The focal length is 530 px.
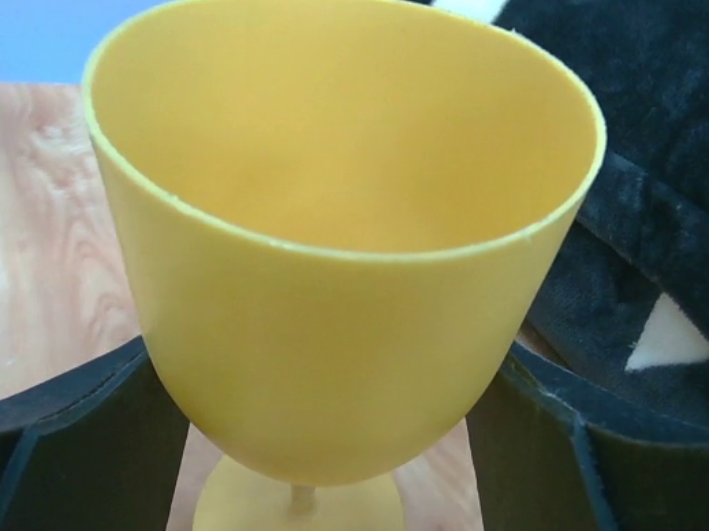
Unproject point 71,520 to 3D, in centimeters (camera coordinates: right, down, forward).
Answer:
(-4.3, 3.8, 8.0)

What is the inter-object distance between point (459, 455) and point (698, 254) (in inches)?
5.89

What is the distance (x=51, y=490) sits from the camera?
2.93 inches

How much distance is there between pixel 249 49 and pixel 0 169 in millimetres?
284

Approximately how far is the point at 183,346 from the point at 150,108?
0.149ft

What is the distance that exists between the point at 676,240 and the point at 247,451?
229 millimetres

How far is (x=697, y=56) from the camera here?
0.815 ft

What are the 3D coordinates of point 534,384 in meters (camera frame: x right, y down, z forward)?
(0.032, 0.021, 0.093)

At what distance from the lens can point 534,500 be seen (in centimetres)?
8.8

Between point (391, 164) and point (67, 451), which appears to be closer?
point (67, 451)

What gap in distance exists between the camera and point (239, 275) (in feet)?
0.207

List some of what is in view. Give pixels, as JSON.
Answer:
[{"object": "yellow bowl", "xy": [329, 243]}]

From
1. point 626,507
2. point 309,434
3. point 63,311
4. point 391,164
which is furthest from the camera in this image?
point 63,311

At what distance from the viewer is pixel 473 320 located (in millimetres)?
73

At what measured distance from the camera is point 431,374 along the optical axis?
0.259 ft

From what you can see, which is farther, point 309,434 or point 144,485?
point 144,485

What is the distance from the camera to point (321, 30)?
11.8 centimetres

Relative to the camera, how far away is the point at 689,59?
25.0 centimetres
